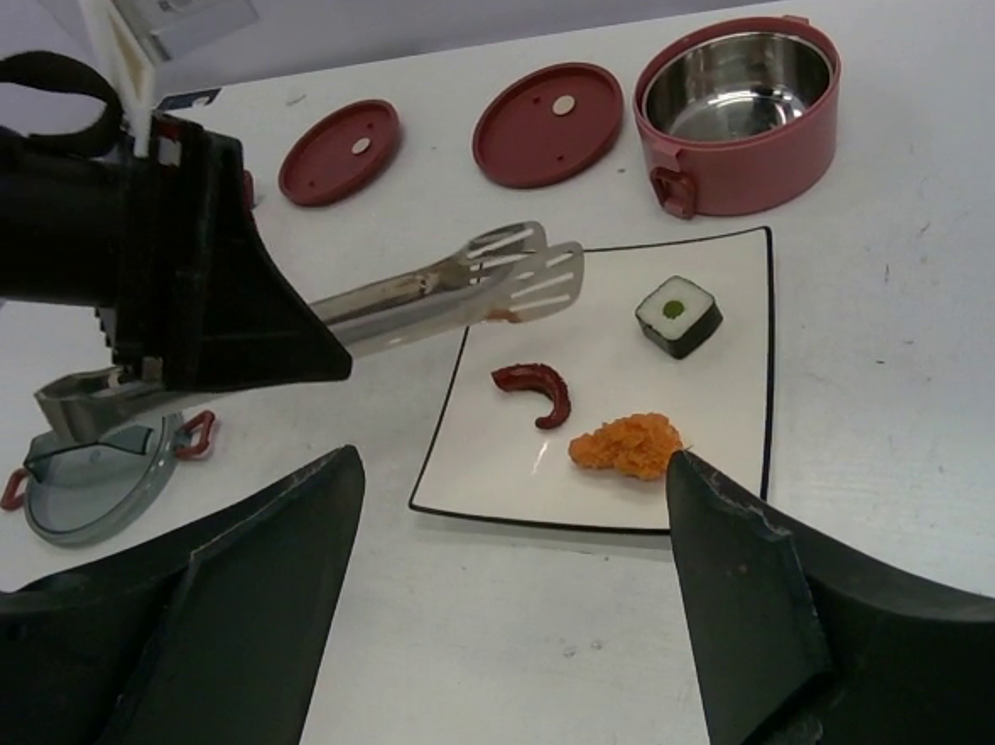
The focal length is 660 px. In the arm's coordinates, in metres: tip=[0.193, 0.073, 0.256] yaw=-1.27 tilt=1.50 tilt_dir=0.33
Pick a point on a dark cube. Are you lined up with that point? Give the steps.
Dark cube: at (679, 315)
Spot straight below the gripper: (674, 679)
Error right in the image ≈ 0.030 m
Error up in the image ≈ 0.209 m
Image right, in the arm's axes = (cos(yaw), sin(yaw)) = (cos(-1.27), sin(-1.27)) = (0.296, -0.955)
Image up, in the arm's axes = (-sin(yaw), cos(yaw)) = (0.955, 0.296)
Move = error right * image right + error up * image up = 0.030 * (0.296, -0.955) + 0.209 * (0.955, 0.296) = (0.208, 0.033) m
New position = tip + move = (0.193, 0.073) + (0.208, 0.033) = (0.401, 0.106) m
Length of the move = sqrt(0.208^2 + 0.033^2) = 0.211 m
Lined up (within 0.02 m)? 0.211 >= 0.02, so no
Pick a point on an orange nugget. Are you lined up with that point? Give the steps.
Orange nugget: at (625, 445)
Spot straight below the gripper: (674, 679)
Error right in the image ≈ -0.008 m
Error up in the image ≈ 0.115 m
Image right, in the arm's axes = (cos(yaw), sin(yaw)) = (cos(-1.27), sin(-1.27)) = (0.296, -0.955)
Image up, in the arm's axes = (-sin(yaw), cos(yaw)) = (0.955, 0.296)
Move = error right * image right + error up * image up = -0.008 * (0.296, -0.955) + 0.115 * (0.955, 0.296) = (0.107, 0.042) m
New position = tip + move = (0.193, 0.073) + (0.107, 0.042) = (0.300, 0.115) m
Length of the move = sqrt(0.107^2 + 0.042^2) = 0.115 m
Lined up (within 0.02 m)? 0.115 >= 0.02, so no
